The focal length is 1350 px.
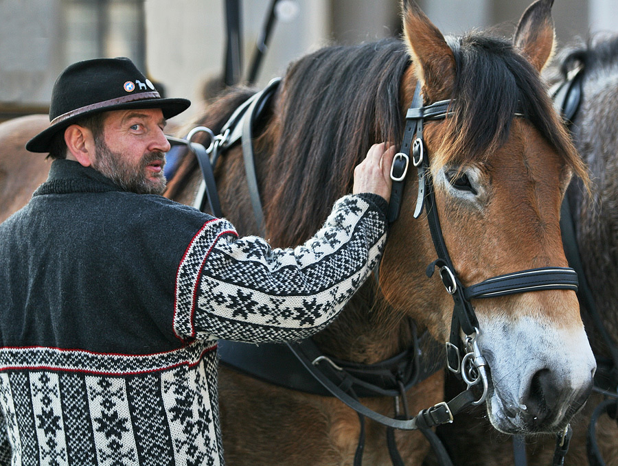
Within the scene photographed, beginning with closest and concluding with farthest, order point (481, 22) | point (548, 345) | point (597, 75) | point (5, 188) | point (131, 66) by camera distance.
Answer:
point (548, 345) → point (131, 66) → point (597, 75) → point (5, 188) → point (481, 22)

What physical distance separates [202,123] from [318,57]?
2.61ft

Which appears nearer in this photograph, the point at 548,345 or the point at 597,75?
the point at 548,345

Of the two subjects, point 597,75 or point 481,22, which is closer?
point 597,75

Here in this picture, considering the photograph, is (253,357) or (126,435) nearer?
(126,435)

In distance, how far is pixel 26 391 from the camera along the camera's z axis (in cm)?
310

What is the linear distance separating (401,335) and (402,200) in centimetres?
79

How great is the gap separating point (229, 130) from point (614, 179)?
1.22 meters

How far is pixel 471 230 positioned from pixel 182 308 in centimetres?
68

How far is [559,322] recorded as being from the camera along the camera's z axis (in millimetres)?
2818

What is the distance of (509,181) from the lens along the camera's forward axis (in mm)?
3010

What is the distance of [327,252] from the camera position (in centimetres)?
304

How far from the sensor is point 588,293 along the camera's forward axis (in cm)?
422

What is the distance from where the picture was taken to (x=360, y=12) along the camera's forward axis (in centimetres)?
1687

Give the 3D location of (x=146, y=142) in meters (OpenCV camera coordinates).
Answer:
(-0.40, -0.22, 3.30)

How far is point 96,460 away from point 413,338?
135 cm

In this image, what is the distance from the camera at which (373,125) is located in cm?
351

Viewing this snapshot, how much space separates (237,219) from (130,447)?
1.19 metres

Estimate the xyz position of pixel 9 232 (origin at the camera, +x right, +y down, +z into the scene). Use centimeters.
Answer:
(-73, 0, 329)

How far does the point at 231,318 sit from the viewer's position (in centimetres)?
290

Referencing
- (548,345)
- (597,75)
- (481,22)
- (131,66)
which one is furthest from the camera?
(481,22)

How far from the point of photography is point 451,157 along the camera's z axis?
3.09 meters

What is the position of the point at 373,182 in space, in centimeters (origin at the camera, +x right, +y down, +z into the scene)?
(16, -12, 331)
